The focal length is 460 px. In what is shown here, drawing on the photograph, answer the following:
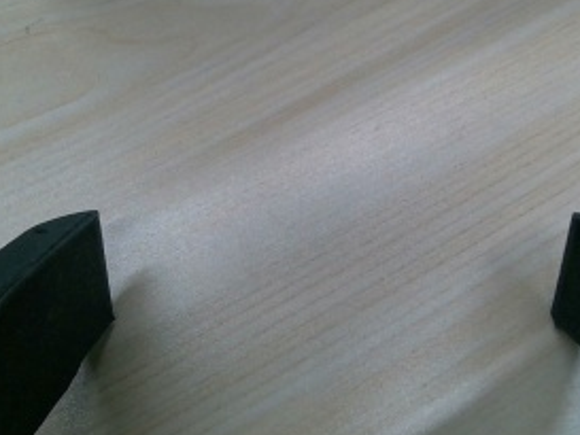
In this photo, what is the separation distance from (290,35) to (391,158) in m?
0.059

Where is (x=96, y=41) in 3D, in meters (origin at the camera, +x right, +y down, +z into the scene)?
(-0.067, -0.061, 0.158)

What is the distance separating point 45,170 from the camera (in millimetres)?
135

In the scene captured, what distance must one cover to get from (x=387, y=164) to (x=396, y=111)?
0.020 m

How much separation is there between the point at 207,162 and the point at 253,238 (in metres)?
0.028

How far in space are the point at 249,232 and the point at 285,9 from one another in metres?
0.088

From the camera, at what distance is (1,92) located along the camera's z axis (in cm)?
14.8

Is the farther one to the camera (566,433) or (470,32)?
(470,32)

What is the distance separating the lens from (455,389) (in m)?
0.110

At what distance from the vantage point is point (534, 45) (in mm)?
158

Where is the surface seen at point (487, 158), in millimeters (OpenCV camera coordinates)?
(59, -18, 138)

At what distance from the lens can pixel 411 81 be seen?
150 millimetres

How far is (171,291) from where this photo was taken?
12.0 centimetres

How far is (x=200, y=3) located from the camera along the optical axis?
0.546 ft

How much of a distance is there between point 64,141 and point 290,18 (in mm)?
87

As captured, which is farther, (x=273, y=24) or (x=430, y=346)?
(x=273, y=24)

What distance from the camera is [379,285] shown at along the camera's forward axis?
0.121m

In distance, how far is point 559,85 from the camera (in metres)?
0.150

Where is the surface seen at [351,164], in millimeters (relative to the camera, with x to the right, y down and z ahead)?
(18, -16, 137)

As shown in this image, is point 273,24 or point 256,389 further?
point 273,24

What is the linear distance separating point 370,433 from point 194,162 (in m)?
0.086
